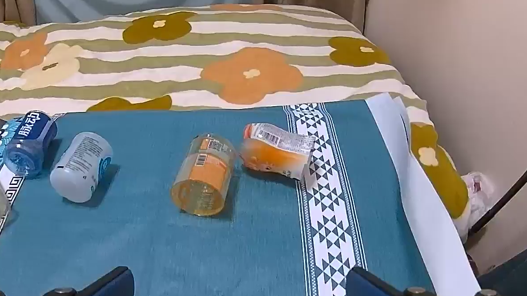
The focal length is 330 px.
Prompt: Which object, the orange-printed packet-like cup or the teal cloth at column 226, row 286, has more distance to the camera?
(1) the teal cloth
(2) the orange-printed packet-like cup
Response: (2) the orange-printed packet-like cup

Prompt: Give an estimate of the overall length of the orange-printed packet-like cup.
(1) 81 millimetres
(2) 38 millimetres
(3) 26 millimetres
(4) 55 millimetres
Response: (1) 81 millimetres

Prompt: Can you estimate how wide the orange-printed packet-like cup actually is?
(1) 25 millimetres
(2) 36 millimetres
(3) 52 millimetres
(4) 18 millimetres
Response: (3) 52 millimetres

